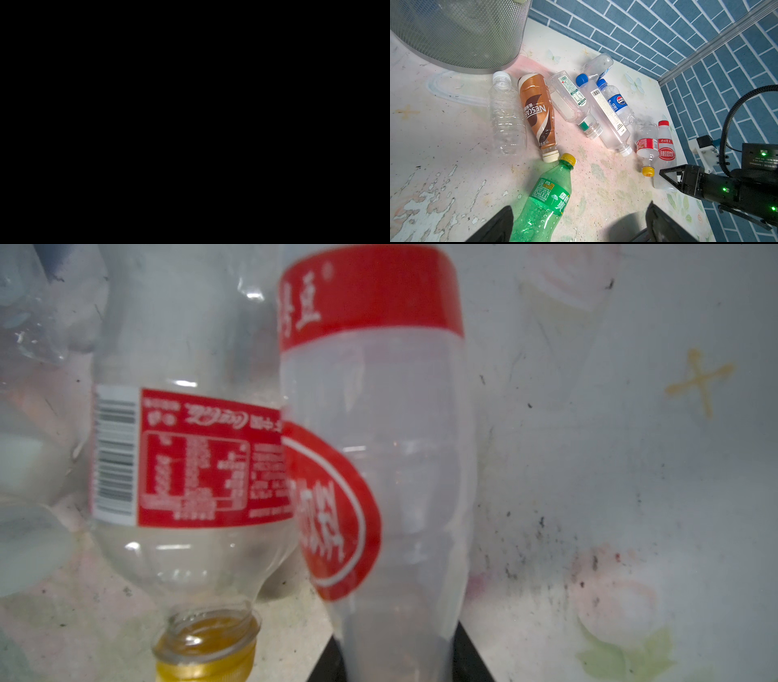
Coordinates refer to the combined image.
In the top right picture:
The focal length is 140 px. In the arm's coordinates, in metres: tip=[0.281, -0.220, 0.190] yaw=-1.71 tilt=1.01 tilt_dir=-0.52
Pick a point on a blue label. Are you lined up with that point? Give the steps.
Blue label: pixel (619, 105)
Spot straight below the gripper: (529, 206)
Error right in the picture ≈ 0.209 m
Error up in the picture ≈ 0.234 m
Picture right, in the arm's axes = (cos(yaw), sin(yaw)) = (cos(-1.71), sin(-1.71)) = (-0.139, -0.990)
Picture up, in the arm's axes = (-sin(yaw), cos(yaw)) = (0.990, -0.139)
Move = error right * picture right + error up * picture up = 0.209 * (-0.139, -0.990) + 0.234 * (0.990, -0.139) = (0.203, -0.239) m
New position = tip + move = (0.281, -0.220) + (0.203, -0.239) = (0.484, -0.459) m
Distance to move = sqrt(0.203^2 + (-0.239)^2) = 0.314 m
Lined up (within 0.02 m)? 0.314 >= 0.02, so no
